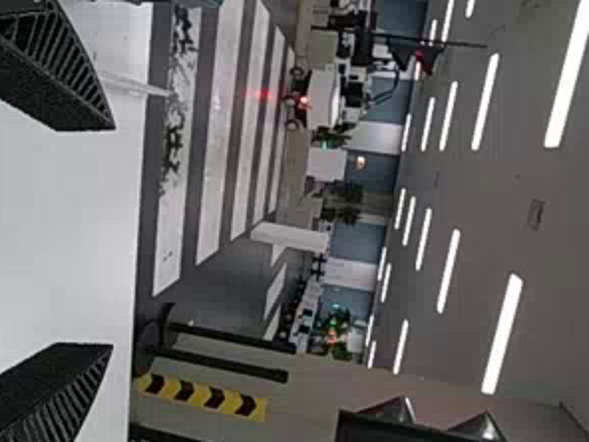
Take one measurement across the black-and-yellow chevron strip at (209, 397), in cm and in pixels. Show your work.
Actual span ≈ 78.1 cm
Edges: (138, 381), (266, 411)
Span in pixels = √((266 − 138)² + (411 − 381)²) = 131 px
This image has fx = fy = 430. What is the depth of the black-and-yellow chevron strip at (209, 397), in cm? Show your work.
Distance = focal length × actual span ÷ span in pixels = 430 × 78.1 ÷ 131 = 256.4 cm
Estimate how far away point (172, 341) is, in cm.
297.9
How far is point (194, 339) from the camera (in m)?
3.199
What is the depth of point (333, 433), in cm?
236.9
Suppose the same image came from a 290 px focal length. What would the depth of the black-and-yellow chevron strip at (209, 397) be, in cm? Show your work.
Distance = focal length × actual span ÷ span in pixels = 290 × 78.1 ÷ 131 = 172.9 cm
